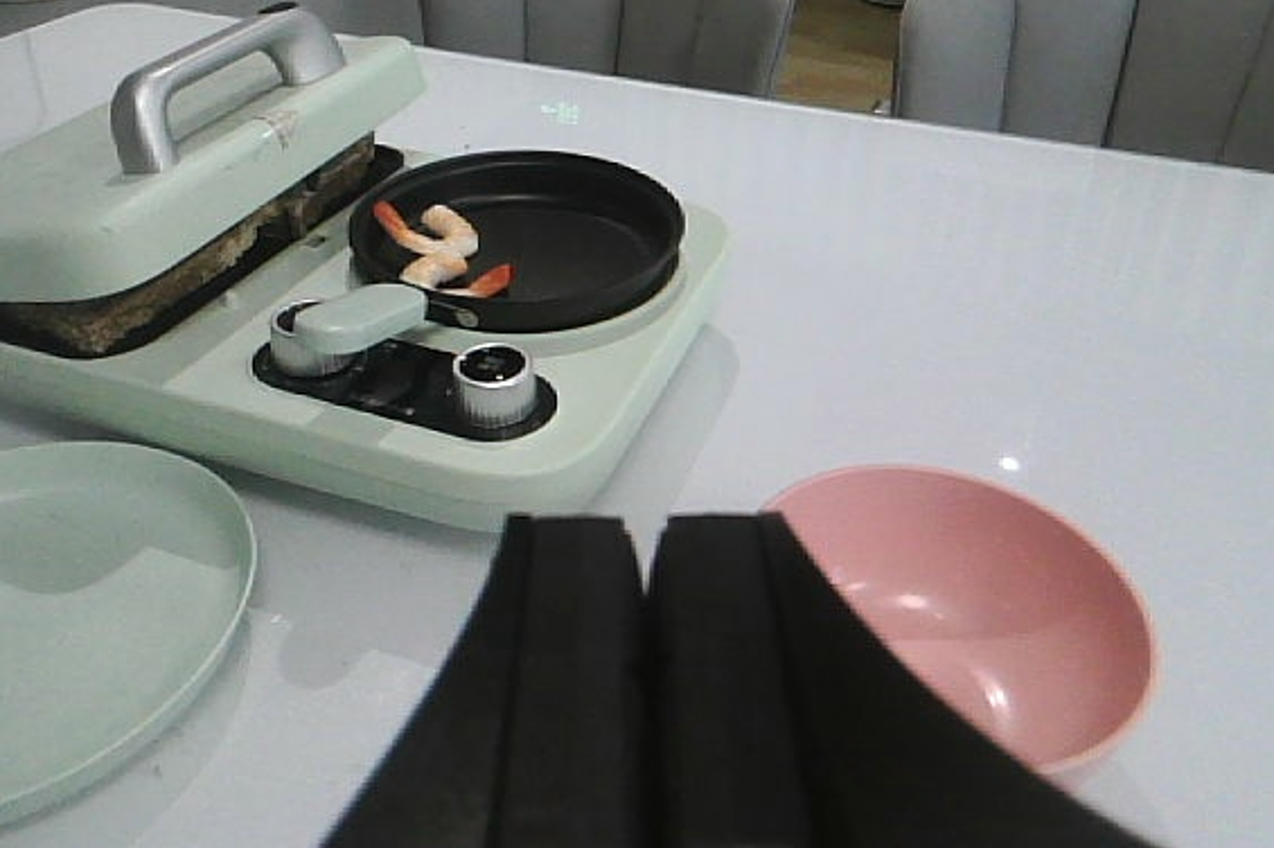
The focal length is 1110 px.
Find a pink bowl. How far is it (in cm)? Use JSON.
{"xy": [984, 589], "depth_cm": 40.1}
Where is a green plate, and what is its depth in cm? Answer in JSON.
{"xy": [82, 571], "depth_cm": 43.4}
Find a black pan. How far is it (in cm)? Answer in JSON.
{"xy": [589, 233], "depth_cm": 58.6}
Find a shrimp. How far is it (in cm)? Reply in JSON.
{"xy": [454, 240], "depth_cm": 55.3}
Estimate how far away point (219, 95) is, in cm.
56.0
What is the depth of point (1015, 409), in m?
0.554
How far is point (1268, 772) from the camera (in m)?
0.374
